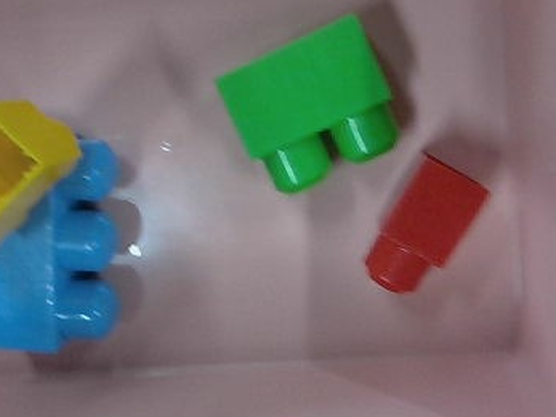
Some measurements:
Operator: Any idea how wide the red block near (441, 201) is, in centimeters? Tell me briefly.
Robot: 3.0 cm
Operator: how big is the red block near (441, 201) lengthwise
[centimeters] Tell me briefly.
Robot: Somewhere around 5.7 cm.
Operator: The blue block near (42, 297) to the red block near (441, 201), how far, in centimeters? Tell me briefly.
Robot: ~17.4 cm
